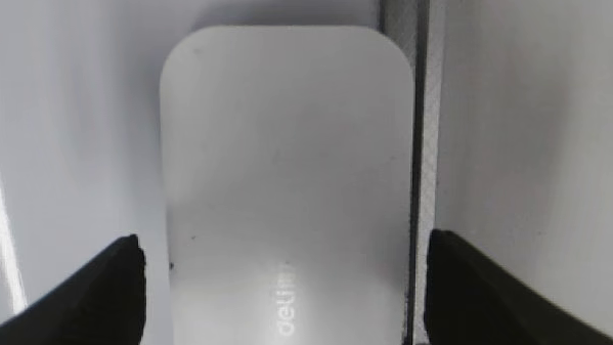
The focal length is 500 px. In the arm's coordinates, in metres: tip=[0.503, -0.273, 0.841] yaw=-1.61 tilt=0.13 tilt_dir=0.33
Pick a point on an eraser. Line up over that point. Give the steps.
Eraser: pixel (287, 210)
Spot straight below the gripper: (284, 242)
Error right in the image ≈ 0.001 m
Error up in the image ≈ 0.009 m
Image right, in the arm's axes = (cos(yaw), sin(yaw)) = (cos(-1.61), sin(-1.61)) = (-0.039, -0.999)
Image up, in the arm's axes = (-sin(yaw), cos(yaw)) = (0.999, -0.039)
Move = error right × image right + error up × image up = 0.001 × (-0.039, -0.999) + 0.009 × (0.999, -0.039) = (0.009, -0.001) m
Goal = tip + move = (0.503, -0.273) + (0.009, -0.001) = (0.512, -0.274) m
Distance to move = √(0.009² + (-0.001)²) = 0.009 m
Already lined up (within 0.02 m)? 0.009 < 0.02, so yes
